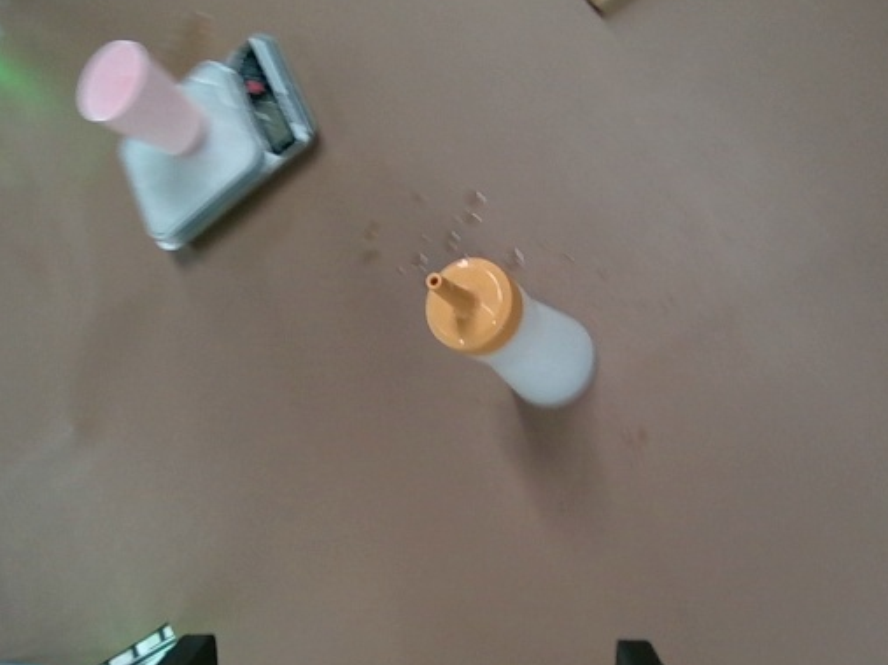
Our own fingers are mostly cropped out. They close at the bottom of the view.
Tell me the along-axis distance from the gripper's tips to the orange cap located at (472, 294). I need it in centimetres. 22.6 centimetres.
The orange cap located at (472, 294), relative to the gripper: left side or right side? Right.
